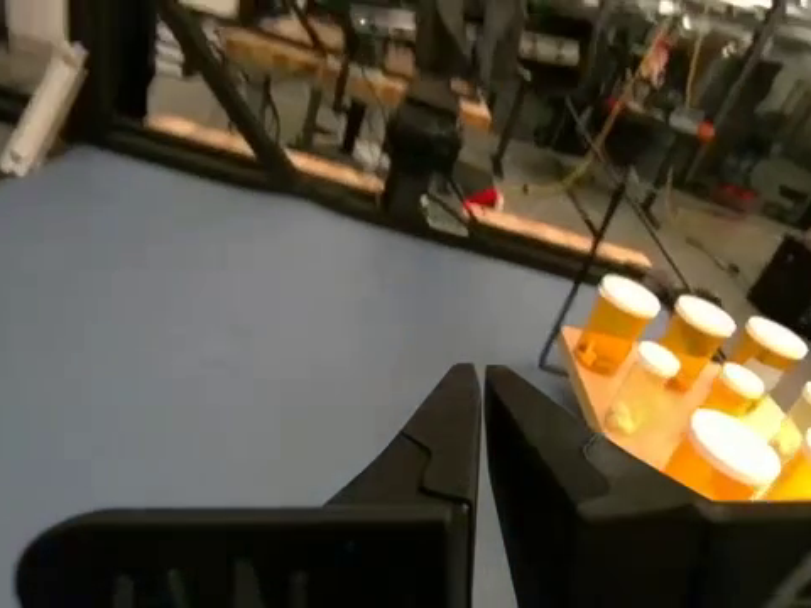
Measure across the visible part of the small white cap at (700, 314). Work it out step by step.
Physical span ≈ 4.6 cm
Edge pixels: (676, 302), (733, 330)
Apparent span = sqrt((733 - 676)^2 + (330 - 302)^2) = 64 px
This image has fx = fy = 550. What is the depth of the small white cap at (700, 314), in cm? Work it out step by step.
Distance from the camera = focal length * physical span / apparent span = 550 * 4.6 / 64 = 39.5 cm
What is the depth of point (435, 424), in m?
0.078
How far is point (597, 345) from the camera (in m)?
0.423
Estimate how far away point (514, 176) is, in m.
4.163
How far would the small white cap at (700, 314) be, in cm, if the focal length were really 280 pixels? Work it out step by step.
Distance from the camera = focal length * physical span / apparent span = 280 * 4.6 / 64 = 20.1 cm
